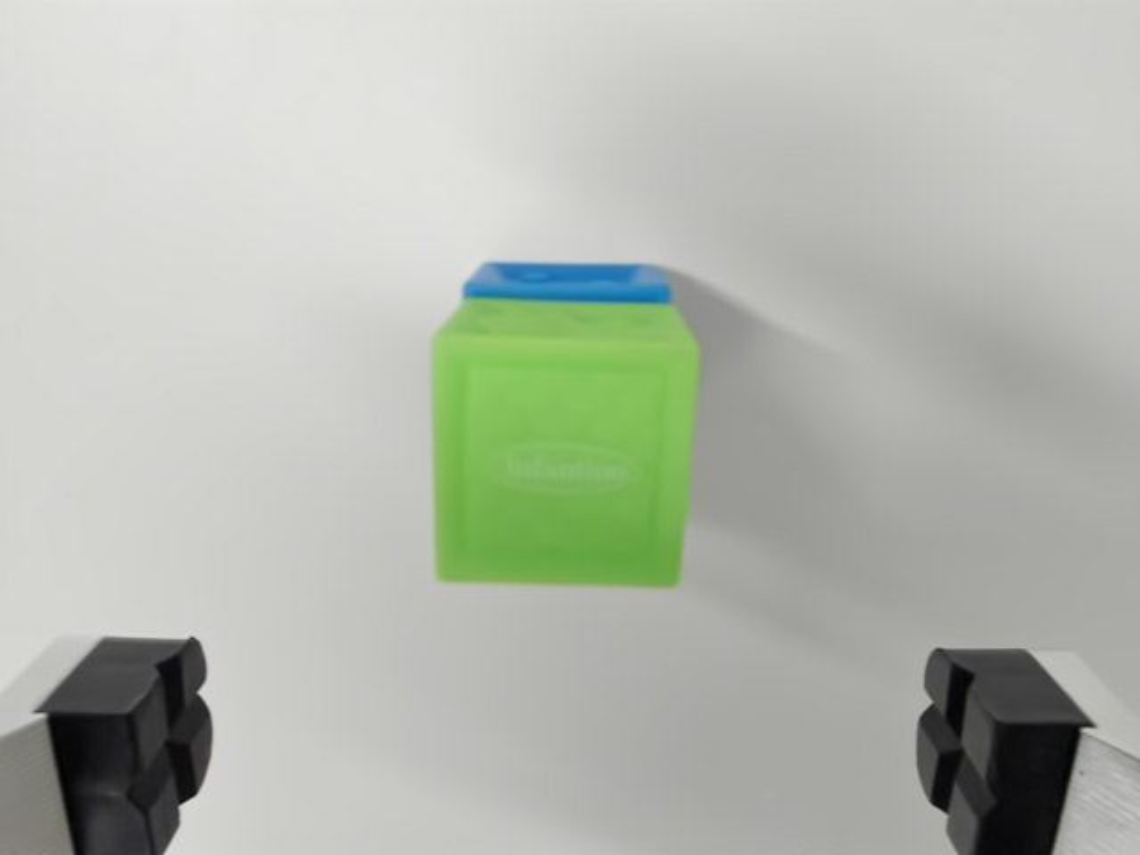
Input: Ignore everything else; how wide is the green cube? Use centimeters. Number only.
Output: 5.2
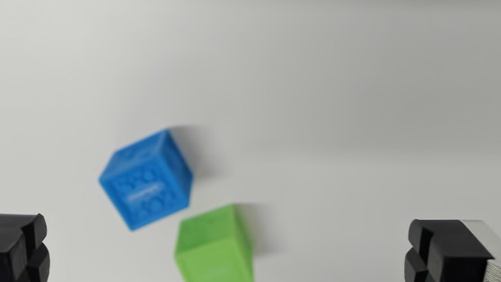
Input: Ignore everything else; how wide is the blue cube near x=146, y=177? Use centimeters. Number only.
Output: 6.9
